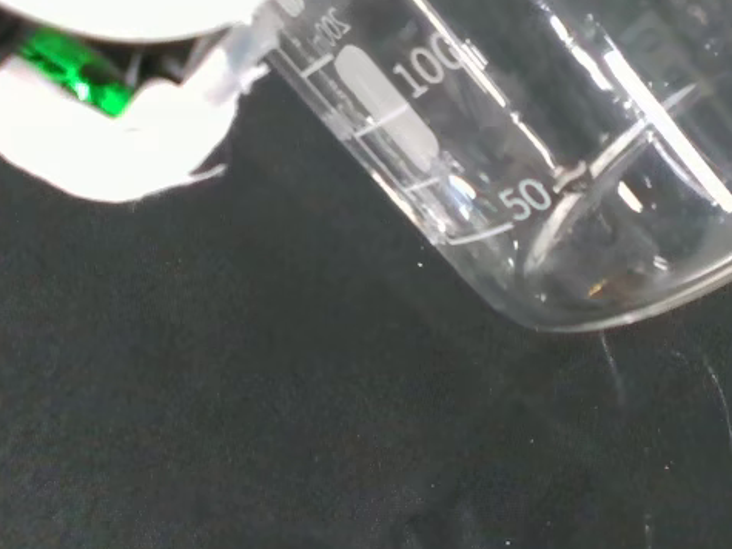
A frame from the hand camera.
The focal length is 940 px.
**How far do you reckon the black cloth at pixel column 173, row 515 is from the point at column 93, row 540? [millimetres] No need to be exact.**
21 mm

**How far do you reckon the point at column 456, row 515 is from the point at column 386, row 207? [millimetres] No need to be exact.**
88 mm

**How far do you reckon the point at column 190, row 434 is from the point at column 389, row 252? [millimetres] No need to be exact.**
72 mm

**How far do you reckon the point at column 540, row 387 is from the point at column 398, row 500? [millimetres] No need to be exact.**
51 mm

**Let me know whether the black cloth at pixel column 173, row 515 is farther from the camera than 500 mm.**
no

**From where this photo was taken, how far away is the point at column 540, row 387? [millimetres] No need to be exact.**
267 mm

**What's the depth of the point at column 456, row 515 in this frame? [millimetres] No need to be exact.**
262 mm

